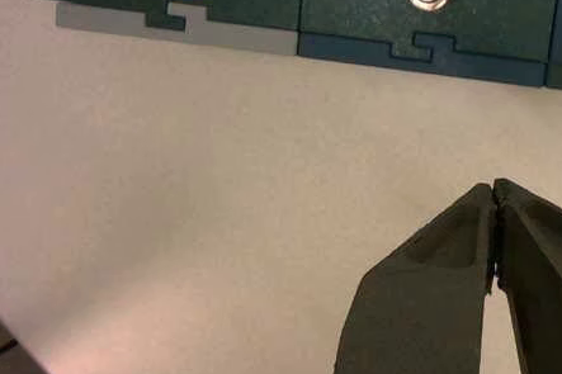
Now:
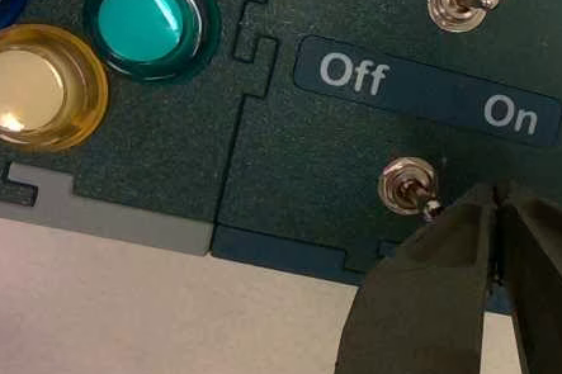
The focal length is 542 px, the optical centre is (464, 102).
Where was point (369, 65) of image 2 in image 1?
out of view
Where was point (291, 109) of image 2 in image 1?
out of view
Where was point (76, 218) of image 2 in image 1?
[211, 36]
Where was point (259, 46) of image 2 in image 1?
out of view
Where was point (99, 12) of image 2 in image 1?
out of view
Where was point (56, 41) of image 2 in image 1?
out of view
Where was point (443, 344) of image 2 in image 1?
on the gripper
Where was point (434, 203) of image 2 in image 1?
out of view
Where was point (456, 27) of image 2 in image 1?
out of view
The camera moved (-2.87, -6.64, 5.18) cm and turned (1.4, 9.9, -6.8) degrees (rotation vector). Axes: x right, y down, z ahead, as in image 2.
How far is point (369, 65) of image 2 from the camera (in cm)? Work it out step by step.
Same point in image 1: out of view, so can't triangulate
Estimated depth ≈ 15.0 cm
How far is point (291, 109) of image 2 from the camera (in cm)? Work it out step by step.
Same point in image 1: out of view, so can't triangulate
Estimated depth ≈ 14.8 cm
